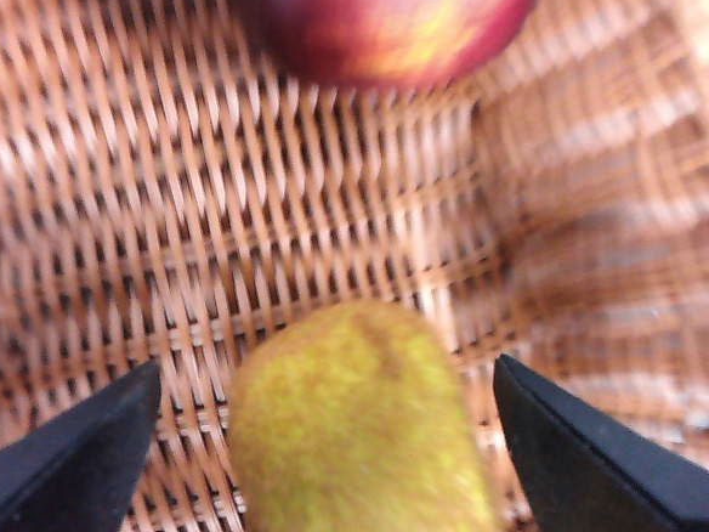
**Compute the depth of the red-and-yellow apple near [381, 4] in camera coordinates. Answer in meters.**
0.10

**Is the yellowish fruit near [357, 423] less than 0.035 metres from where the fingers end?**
yes

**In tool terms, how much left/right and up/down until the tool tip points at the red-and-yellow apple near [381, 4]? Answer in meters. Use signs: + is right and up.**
0.01, 0.08

